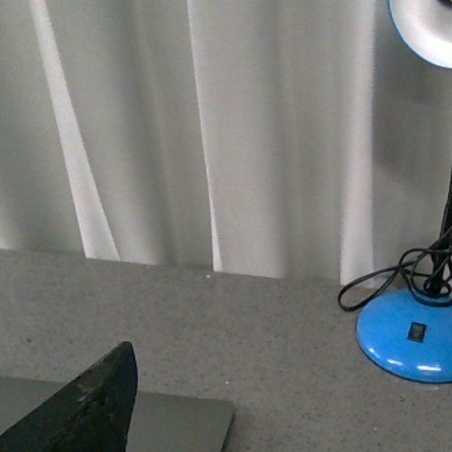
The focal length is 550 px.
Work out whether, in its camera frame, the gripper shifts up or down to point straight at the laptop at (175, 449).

down

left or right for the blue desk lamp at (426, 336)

right

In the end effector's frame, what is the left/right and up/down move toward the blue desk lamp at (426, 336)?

right by 10.8 centimeters / down by 27.8 centimeters

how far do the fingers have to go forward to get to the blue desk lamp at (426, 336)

33.1 centimeters

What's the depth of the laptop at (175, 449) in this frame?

42.9 centimeters

